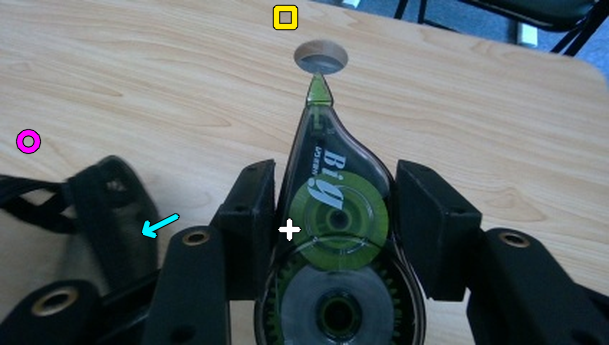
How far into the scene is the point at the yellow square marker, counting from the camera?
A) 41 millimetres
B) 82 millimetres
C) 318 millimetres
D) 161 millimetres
C
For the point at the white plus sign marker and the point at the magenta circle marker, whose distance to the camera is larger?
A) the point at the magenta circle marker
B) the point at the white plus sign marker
A
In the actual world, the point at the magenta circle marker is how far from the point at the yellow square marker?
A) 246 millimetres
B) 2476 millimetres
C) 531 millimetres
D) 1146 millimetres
A
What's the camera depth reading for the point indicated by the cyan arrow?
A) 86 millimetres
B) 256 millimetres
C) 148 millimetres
C
